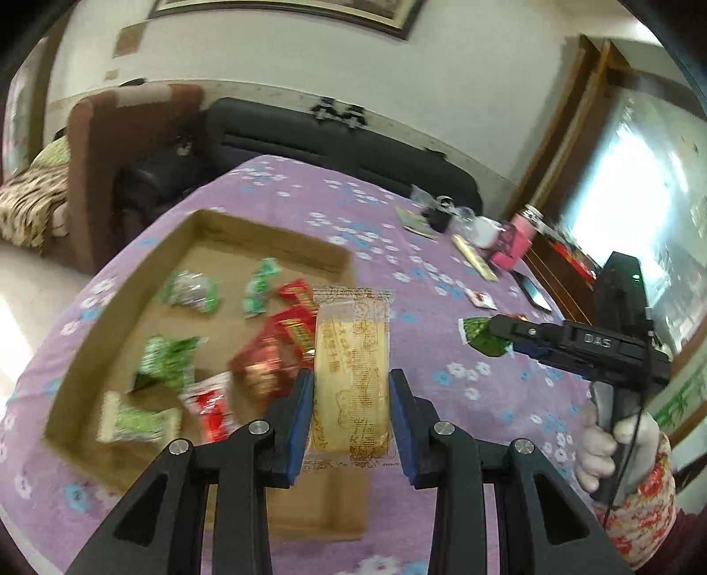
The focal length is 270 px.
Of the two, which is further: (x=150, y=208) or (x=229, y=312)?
(x=150, y=208)

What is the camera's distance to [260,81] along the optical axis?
3.951ft

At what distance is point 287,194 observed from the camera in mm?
490

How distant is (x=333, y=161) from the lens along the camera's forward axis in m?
1.354

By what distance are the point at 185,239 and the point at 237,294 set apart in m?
0.101

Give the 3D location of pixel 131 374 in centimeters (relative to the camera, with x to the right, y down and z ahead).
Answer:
(-16.6, 5.3, 15.2)

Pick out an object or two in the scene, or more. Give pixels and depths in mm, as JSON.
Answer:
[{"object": "phone", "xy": [535, 292], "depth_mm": 574}, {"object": "long yellow wafer pack", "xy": [351, 354], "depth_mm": 118}, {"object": "white cup", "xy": [484, 230], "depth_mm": 627}, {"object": "cream tube", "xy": [475, 263], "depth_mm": 546}, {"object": "shallow cardboard box", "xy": [265, 241], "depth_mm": 313}, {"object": "pink bottle", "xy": [515, 241], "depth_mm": 567}]

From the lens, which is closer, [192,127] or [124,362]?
[124,362]

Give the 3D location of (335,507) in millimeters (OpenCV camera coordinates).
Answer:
(-9, 136, 145)

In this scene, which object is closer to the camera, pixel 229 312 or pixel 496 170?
pixel 229 312

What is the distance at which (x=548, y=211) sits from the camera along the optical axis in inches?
49.39

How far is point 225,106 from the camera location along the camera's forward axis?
1.139m

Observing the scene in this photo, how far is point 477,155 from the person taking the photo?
1540 millimetres

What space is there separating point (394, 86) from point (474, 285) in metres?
1.532

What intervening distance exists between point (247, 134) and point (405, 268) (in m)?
1.370

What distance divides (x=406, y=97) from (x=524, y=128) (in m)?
0.914

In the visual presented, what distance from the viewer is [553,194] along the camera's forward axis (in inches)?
46.94

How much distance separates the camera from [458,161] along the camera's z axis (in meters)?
1.580
